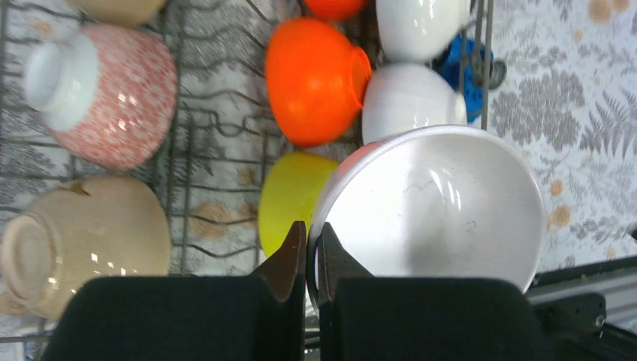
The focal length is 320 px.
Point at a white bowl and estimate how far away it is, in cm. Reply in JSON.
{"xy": [412, 101], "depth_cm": 25.8}
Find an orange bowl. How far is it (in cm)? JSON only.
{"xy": [317, 67], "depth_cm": 24.5}
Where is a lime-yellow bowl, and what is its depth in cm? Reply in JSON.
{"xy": [299, 174], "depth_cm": 25.3}
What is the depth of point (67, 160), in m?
0.290
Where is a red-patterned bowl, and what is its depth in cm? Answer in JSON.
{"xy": [100, 74], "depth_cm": 21.1}
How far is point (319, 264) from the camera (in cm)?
9.2
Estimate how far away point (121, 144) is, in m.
0.229
